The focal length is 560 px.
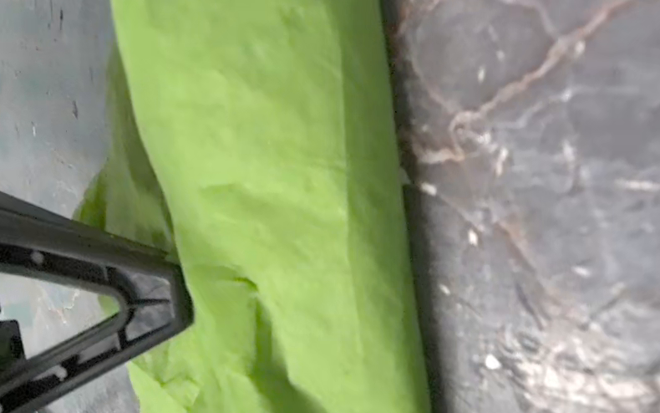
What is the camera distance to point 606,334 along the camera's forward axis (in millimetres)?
65

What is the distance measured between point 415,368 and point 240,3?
60 mm

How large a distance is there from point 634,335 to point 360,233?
0.134 ft

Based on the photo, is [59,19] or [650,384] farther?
[59,19]

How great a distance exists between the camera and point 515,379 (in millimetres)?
76

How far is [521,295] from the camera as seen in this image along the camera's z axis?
7.4 centimetres

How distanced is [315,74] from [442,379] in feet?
0.160

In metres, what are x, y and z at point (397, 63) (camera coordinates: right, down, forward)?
(0.011, -0.020, 0.089)

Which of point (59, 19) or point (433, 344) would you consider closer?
point (433, 344)

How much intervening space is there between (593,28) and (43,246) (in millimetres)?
120

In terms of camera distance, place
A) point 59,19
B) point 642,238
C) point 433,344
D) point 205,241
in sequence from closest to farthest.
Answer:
point 642,238 < point 433,344 < point 205,241 < point 59,19

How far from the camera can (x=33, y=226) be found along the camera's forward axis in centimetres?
13.6

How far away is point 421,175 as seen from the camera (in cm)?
8.7

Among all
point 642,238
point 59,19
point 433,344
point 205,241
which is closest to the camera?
point 642,238

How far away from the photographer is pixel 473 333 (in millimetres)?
82

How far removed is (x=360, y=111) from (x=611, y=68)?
36 mm

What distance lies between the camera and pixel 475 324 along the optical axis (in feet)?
0.267

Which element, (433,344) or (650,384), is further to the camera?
(433,344)

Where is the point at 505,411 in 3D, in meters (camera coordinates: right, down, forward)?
(0.026, 0.028, 0.078)

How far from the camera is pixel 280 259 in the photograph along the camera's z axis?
98mm

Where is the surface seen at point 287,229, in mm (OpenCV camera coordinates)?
(-7, 4, 95)

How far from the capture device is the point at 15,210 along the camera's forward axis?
144 millimetres

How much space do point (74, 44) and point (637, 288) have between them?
22.3 cm
